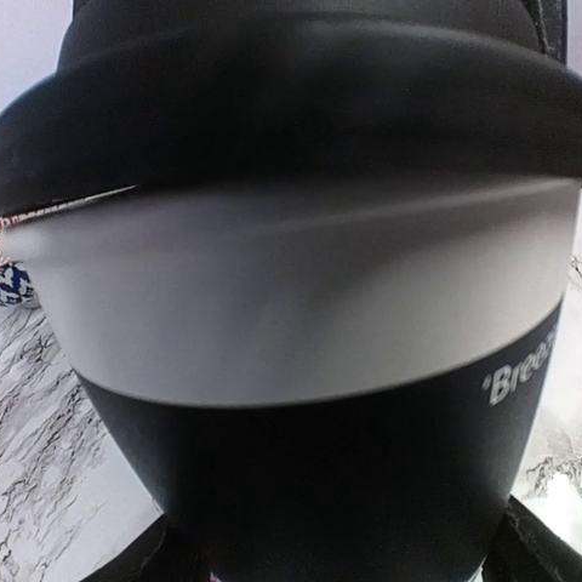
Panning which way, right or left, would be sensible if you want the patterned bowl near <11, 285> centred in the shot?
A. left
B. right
A. left
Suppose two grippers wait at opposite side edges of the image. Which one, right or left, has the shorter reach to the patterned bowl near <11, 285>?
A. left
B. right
A. left
